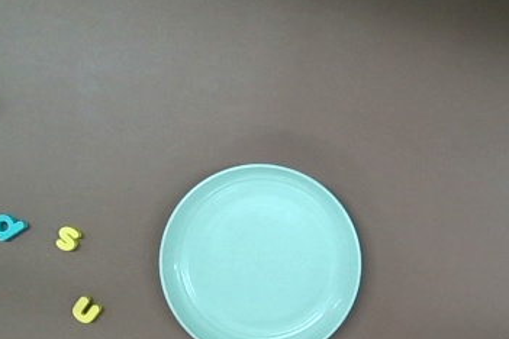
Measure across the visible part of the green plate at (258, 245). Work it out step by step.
Physical size ≈ 19.7 cm
Edge pixels: (160, 263), (360, 263)
Size in pixels = 360 − 160 = 200 px
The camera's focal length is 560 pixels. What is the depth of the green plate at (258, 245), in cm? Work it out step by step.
Depth = focal length × physical size / size in pixels = 560 × 19.7 / 200 = 55.2 cm
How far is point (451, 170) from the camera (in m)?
0.57
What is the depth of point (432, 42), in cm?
56.0
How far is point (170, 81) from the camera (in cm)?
56.2
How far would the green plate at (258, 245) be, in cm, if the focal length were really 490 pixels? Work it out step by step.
Depth = focal length × physical size / size in pixels = 490 × 19.7 / 200 = 48.3 cm
